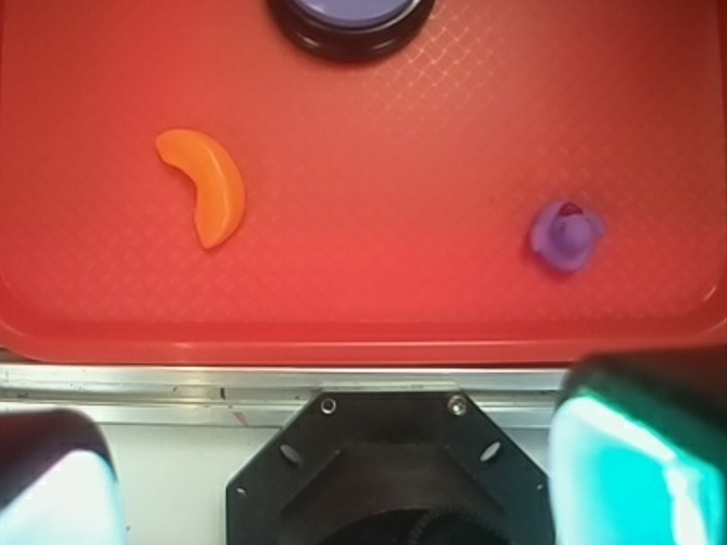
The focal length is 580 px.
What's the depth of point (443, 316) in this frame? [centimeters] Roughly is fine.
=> Roughly 30 centimeters
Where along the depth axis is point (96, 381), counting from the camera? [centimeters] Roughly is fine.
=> Roughly 28 centimeters
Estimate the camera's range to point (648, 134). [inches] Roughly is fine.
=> Roughly 12 inches
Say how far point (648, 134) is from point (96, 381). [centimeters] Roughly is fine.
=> Roughly 31 centimeters
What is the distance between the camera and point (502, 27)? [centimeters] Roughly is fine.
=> Roughly 30 centimeters
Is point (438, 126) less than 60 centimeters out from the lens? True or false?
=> True
